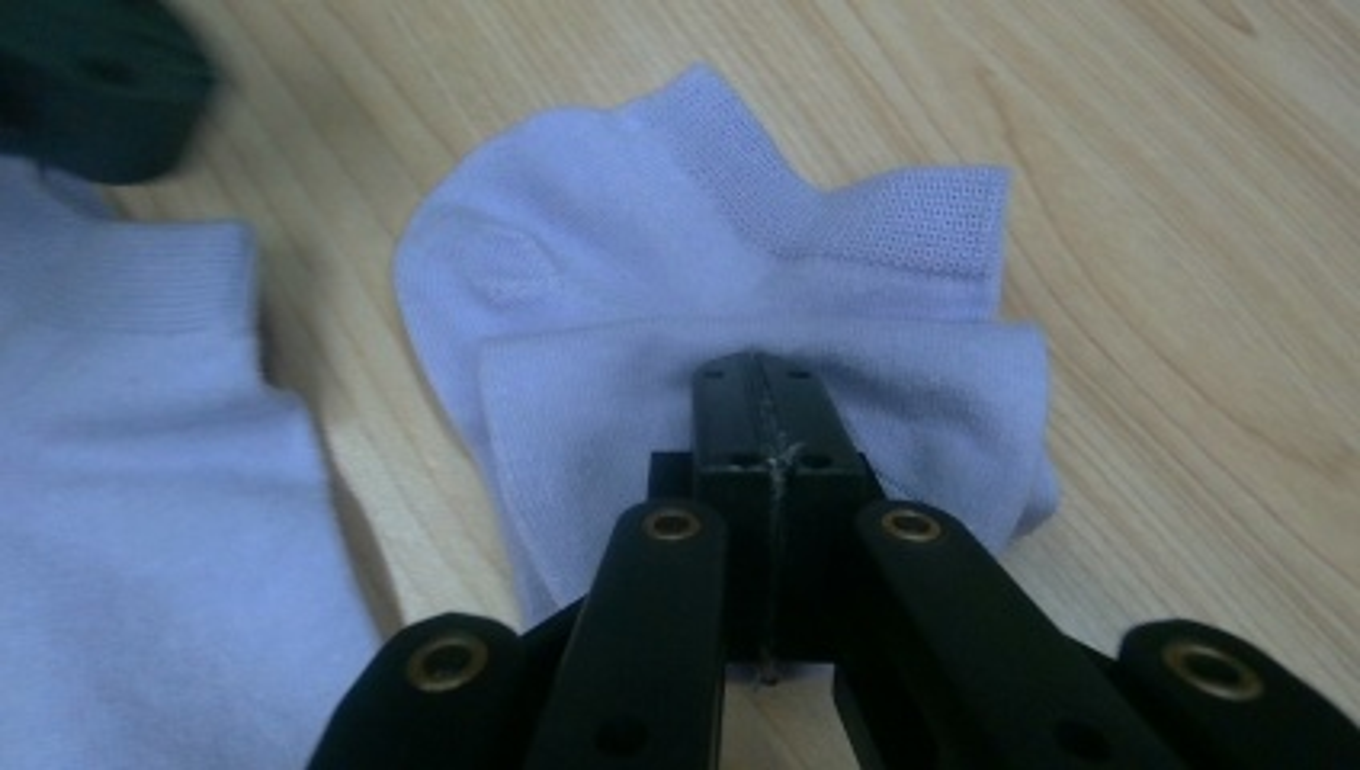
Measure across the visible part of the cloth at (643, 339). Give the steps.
True span ≈ 8.4 cm
Opposite edges: (429, 373), (1000, 283)
Span in pixels = √((1000 - 429)² + (373 - 283)²) = 578 px
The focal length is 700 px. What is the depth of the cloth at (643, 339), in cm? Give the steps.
Depth = focal length · true span / span in pixels = 700 · 8.4 / 578 = 10.2 cm
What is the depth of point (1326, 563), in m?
0.12
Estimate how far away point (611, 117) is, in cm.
11.5
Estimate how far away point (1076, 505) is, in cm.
11.6
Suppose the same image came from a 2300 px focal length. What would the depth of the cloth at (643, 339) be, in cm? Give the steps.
Depth = focal length · true span / span in pixels = 2300 · 8.4 / 578 = 33.4 cm
